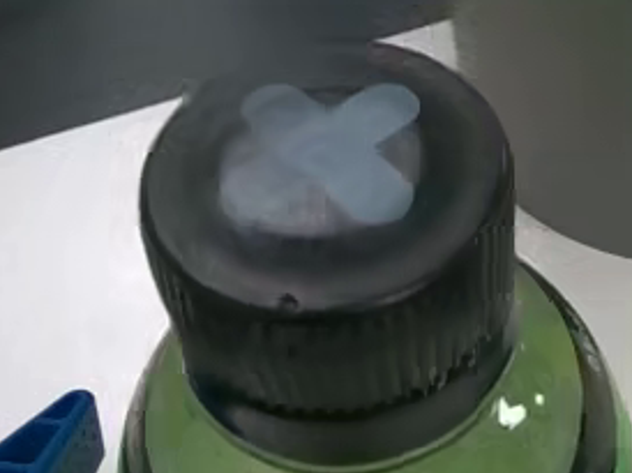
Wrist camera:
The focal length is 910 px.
From the image, the width of the black cap near column 319, row 257 is estimated at 3 cm.
The depth at the black cap near column 319, row 257 is 7 cm.
